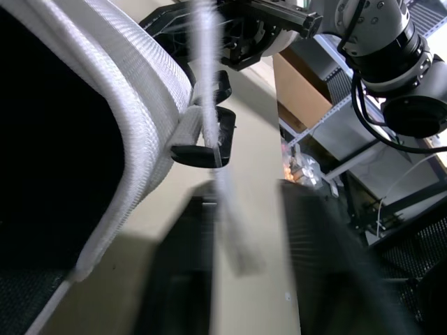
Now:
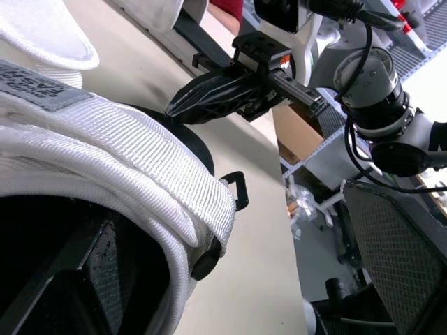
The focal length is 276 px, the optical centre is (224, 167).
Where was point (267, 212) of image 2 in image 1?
[257, 150]
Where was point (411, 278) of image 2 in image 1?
on the gripper
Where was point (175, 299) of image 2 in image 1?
moved
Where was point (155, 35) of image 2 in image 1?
out of view
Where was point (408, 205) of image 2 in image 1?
on the gripper
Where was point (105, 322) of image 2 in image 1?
on the gripper
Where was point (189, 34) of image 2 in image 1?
out of view
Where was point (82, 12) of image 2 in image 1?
out of view
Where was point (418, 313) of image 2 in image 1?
on the gripper
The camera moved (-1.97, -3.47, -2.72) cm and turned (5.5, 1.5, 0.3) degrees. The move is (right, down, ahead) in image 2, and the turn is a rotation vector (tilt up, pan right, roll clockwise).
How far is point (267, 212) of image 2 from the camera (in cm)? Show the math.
Match in image 1: (257, 150)
Lens distortion: small
Corrected for the turn = (257, 150) rotated by (-5.5, -1.5, -0.3) degrees = (250, 176)
Disparity in y = 176 - 212 = -36 px
Pixels from centre = 176 - 167 = 9 px
Depth = (focal length * move down - pixels from centre * move ahead) / disparity = (276 * (-3.47) - 9 * (-2.72)) / (-36) = (-957.72 - (-24.48)) / (-36) = -933.24 / (-36) = 25.9 cm
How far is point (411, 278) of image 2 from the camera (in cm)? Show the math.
Match in image 1: it moves with the camera, so can't triangulate
Depth ~ 6.4 cm
